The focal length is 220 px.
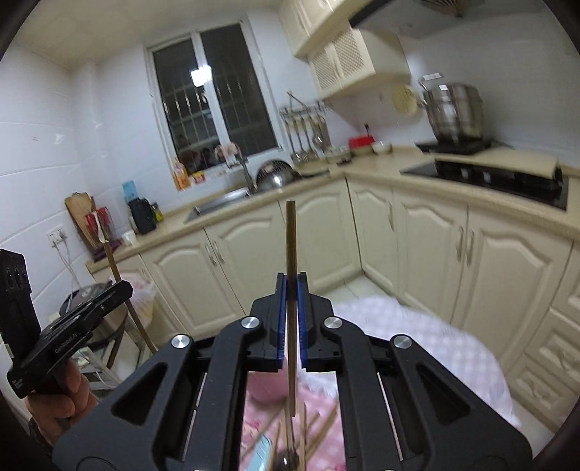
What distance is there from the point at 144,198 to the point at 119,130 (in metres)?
0.660

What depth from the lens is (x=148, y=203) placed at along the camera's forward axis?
121.6 cm

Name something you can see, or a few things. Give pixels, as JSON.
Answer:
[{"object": "spoon", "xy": [286, 462]}]

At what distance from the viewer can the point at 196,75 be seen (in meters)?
1.403

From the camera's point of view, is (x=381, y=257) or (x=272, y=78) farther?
(x=272, y=78)

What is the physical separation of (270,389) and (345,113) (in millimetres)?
1974

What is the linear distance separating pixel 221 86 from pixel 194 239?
1243 mm

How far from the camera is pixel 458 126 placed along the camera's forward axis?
0.644 meters

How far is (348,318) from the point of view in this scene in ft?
1.278

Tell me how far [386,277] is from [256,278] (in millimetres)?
778

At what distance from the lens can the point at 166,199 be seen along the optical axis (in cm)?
151.8

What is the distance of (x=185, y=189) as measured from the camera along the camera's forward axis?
5.157ft

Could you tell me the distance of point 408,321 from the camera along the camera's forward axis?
0.328m

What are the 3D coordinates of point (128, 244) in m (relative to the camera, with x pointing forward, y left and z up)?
(1.099, 0.999, -0.132)

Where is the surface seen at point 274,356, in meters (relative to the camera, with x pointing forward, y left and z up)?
(0.065, 0.006, -0.045)

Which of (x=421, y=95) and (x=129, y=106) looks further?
(x=129, y=106)

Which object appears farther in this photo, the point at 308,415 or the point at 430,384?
the point at 308,415

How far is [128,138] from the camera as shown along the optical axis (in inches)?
50.30
